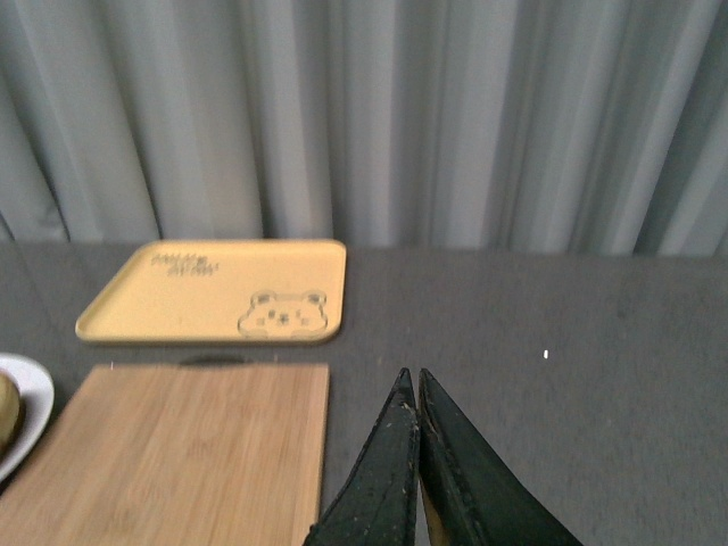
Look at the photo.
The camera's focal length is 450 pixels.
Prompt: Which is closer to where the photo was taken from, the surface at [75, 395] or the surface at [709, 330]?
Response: the surface at [75, 395]

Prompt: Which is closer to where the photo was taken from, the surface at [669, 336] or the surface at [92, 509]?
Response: the surface at [92, 509]

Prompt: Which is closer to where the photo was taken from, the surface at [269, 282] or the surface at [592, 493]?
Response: the surface at [592, 493]

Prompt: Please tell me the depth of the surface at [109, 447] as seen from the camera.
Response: approximately 0.381 m

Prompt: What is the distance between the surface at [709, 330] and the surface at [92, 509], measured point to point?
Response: approximately 0.651 m

